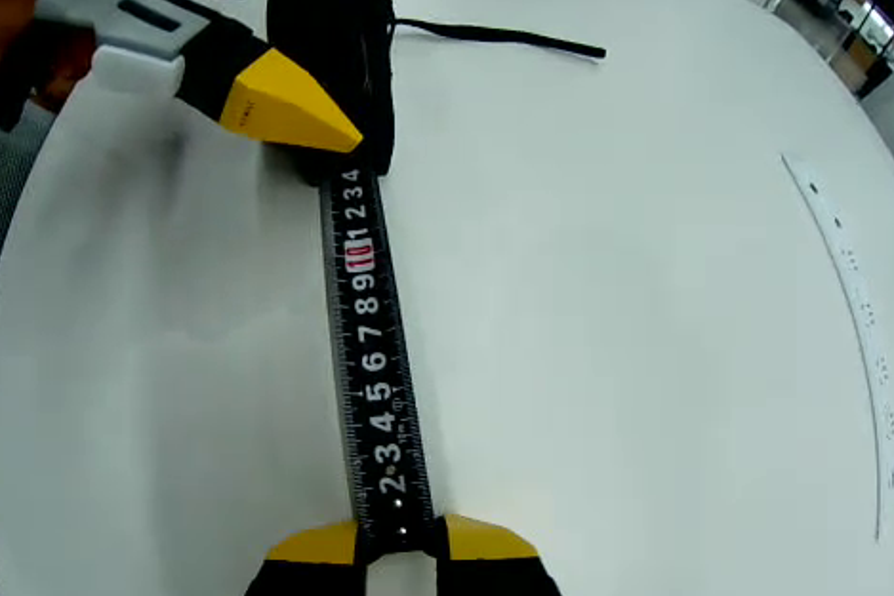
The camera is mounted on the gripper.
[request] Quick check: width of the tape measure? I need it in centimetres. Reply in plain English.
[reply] The real width of the tape measure is roughly 2.3cm.
